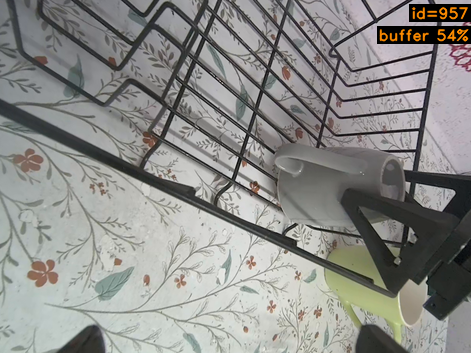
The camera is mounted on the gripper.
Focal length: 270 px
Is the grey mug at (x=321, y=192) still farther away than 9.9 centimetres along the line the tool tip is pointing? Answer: Yes.
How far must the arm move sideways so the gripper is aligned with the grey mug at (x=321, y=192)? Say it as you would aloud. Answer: Right by nine centimetres.
